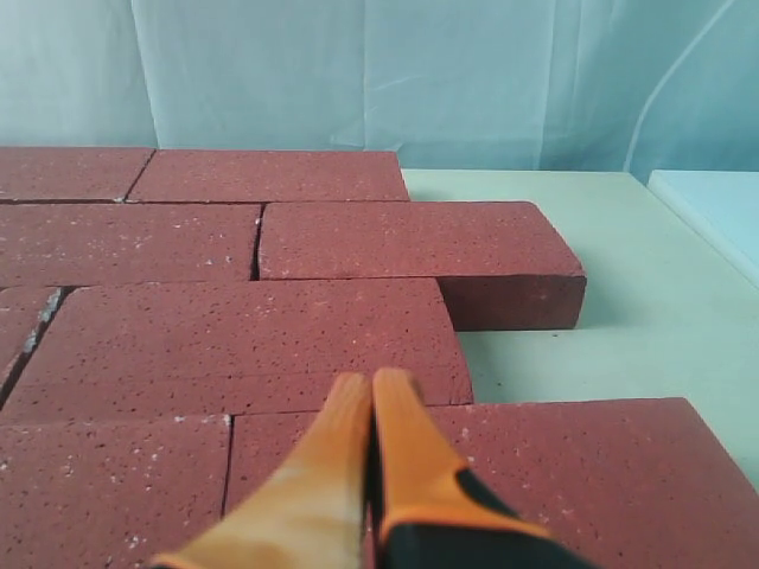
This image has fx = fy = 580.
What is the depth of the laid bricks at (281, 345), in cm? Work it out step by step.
True size ~ 23.7 cm
Opposite edges: (33, 357), (456, 338)
Size in the image = sqrt((456 - 33)**2 + (357 - 338)**2) = 423 px
Depth = focal length * true size / size in the image = 580 * 23.7 / 423 = 32.5 cm
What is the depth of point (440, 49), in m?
0.655
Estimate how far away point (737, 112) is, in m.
0.712
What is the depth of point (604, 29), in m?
0.651
